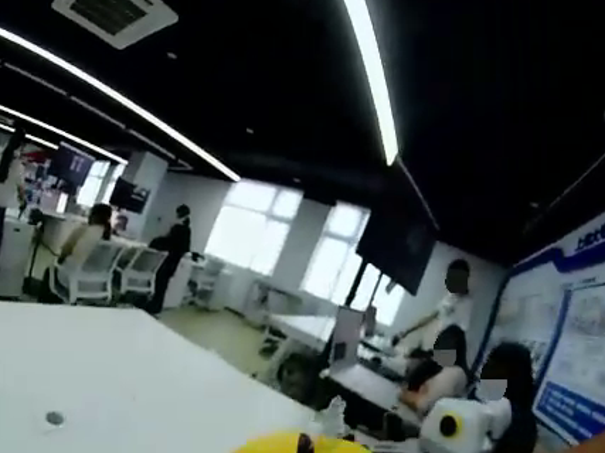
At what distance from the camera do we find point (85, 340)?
0.645 metres

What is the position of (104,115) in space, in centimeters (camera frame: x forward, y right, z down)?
(403.5, -328.8, -208.5)

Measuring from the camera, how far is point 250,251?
500.4 centimetres

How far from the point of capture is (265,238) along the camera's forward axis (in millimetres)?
5014

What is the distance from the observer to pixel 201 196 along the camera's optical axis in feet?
18.366

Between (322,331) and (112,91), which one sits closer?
(322,331)

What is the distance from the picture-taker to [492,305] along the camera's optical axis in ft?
11.446

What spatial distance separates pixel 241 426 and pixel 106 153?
262.33 inches

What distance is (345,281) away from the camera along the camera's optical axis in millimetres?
4408

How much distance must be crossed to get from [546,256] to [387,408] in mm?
2724

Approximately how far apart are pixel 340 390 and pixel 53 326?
37.03 inches

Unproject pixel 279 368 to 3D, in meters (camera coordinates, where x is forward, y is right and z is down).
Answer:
(2.303, -0.195, 1.182)

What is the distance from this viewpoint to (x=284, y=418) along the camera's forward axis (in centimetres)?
69.9

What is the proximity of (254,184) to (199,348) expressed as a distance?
4.673 meters

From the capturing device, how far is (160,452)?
0.378 m

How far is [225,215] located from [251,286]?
146.7 centimetres

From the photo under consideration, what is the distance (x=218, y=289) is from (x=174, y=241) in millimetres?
1539

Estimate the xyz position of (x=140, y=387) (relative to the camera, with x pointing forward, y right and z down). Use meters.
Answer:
(0.569, -0.397, 0.365)

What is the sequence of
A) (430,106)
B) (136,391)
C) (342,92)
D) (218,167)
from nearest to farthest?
1. (136,391)
2. (430,106)
3. (342,92)
4. (218,167)

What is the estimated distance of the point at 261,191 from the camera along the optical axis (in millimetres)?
5379

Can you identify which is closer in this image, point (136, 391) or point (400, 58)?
point (136, 391)

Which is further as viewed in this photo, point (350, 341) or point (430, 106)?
point (430, 106)

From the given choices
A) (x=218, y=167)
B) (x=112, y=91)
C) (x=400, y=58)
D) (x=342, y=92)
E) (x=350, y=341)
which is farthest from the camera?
(x=218, y=167)
